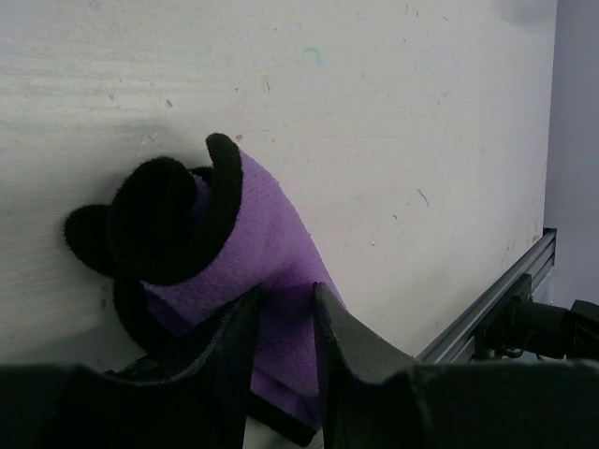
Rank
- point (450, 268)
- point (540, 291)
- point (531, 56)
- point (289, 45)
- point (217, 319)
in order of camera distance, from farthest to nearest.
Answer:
1. point (540, 291)
2. point (531, 56)
3. point (450, 268)
4. point (289, 45)
5. point (217, 319)

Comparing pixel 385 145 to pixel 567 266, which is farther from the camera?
pixel 567 266

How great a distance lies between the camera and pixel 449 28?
0.297 m

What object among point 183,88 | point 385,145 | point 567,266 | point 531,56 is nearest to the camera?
point 183,88

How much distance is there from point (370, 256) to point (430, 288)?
0.104m

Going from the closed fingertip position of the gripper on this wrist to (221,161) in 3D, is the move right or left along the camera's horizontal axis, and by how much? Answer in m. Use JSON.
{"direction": "left", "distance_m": 0.018}

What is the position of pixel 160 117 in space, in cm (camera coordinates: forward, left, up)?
(13.3, 5.3, 4.1)

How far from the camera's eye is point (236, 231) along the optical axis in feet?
0.353

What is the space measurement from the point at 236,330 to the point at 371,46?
0.638ft

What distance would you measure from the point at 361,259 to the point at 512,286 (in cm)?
35.6

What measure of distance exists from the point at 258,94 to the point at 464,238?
0.276m

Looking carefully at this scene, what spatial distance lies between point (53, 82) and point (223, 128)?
61 mm

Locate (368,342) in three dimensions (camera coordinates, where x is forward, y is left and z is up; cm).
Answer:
(8.6, -1.5, -2.7)

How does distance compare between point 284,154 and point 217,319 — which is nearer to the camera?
point 217,319

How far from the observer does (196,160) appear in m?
0.146

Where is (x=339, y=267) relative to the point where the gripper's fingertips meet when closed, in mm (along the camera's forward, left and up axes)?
(71, -28, 1)

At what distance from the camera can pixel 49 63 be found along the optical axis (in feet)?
0.354

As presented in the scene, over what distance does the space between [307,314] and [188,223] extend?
0.205ft

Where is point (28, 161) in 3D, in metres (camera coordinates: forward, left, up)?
(0.106, 0.082, 0.020)

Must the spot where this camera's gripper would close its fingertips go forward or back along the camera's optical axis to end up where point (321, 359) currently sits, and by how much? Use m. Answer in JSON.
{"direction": "back", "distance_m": 0.046}

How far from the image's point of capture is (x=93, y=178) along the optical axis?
0.119 metres

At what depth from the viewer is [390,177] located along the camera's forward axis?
252 mm

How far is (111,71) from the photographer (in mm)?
120

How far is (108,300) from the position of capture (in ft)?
0.415

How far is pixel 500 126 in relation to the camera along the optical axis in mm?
410

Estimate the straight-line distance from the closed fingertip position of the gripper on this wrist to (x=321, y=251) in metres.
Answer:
0.061

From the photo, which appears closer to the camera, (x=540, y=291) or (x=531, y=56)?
(x=531, y=56)
